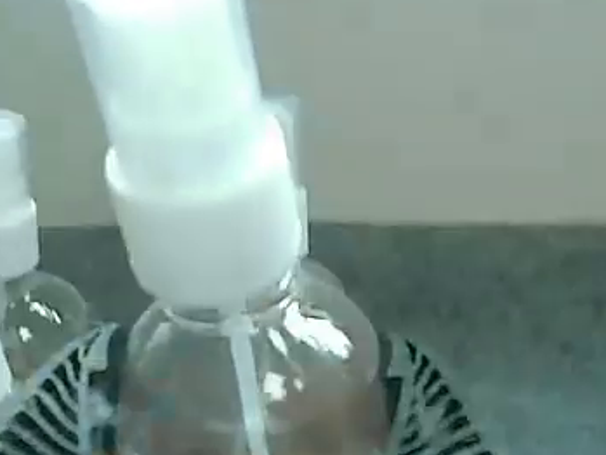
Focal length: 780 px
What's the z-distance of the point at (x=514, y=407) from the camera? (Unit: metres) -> Around 0.289 metres.
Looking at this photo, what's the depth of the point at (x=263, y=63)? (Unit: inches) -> That's 14.6 inches.
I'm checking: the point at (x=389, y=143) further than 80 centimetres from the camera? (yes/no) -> no
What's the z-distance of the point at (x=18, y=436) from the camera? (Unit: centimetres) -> Close to 9.6 centimetres.
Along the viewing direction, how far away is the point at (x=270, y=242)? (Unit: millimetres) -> Maybe 97 millimetres.
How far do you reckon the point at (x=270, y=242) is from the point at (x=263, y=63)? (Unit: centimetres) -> ~28.5 centimetres
